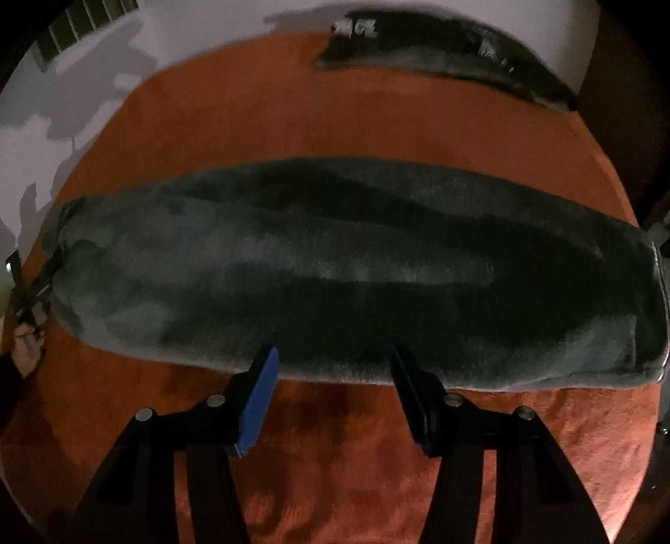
The point at [424, 492] appears at a camera distance of 0.115 meters.
The point at [389, 175] appears at a camera distance of 0.168 meters.
The point at [424, 492] lies at a distance from the point at [307, 303] of about 0.146 meters.
The straight-line distance between the point at [389, 175] and the point at [372, 332] is 0.108 meters.
